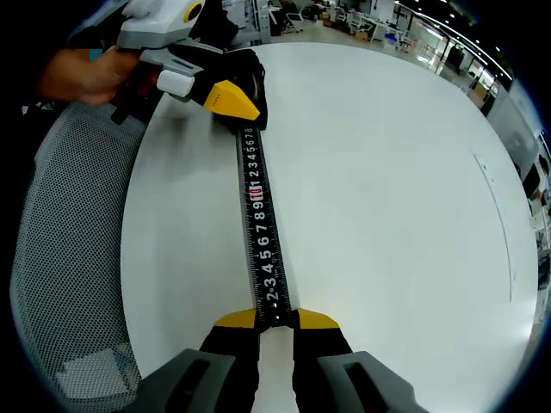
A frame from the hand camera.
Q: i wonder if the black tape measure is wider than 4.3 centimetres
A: No.
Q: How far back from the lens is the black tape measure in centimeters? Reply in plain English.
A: Close to 11.4 centimetres.
